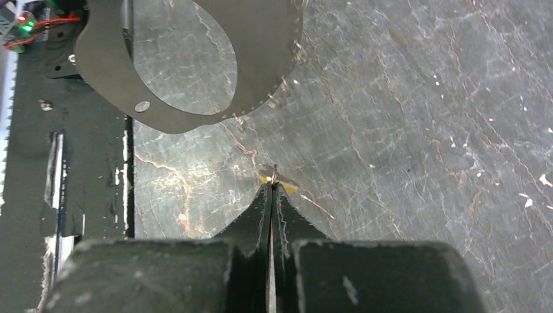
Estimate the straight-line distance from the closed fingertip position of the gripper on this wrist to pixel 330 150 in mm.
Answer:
115

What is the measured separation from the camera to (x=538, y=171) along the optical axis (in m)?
0.235

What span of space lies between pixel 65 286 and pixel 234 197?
0.216 meters

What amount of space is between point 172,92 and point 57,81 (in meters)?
0.119

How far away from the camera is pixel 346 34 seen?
28.0 cm

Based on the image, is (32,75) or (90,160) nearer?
(90,160)

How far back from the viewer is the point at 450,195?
0.234 metres

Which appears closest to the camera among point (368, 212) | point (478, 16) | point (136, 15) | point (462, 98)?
point (368, 212)

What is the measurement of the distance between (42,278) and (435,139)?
0.355m

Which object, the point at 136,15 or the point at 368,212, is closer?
the point at 368,212

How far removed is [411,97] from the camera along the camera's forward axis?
0.259m

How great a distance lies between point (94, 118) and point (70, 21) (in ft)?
0.376

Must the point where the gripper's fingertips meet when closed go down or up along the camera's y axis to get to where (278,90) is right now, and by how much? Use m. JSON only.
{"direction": "up", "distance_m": 0.080}

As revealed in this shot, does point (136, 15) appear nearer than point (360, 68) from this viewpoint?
No

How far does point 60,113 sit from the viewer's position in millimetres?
271

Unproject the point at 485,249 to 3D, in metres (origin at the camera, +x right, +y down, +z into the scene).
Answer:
(0.167, 0.073, 0.221)

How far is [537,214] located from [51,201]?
1.353 feet

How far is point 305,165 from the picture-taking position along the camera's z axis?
0.248 meters

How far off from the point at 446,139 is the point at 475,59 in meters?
0.088

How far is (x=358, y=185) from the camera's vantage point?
0.788ft

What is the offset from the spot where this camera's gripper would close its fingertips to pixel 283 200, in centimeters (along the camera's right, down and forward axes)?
(0.5, 0.1, -3.5)

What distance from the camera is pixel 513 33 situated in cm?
27.0

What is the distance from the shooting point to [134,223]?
0.244 metres

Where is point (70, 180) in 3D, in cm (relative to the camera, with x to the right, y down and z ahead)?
(-18.7, 2.1, 25.6)

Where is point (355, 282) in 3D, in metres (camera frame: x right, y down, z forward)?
(0.009, 0.013, 0.030)

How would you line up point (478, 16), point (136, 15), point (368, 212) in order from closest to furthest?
1. point (368, 212)
2. point (478, 16)
3. point (136, 15)

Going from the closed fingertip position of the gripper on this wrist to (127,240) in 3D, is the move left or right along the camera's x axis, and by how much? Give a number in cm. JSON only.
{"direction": "left", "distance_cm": 1.6}
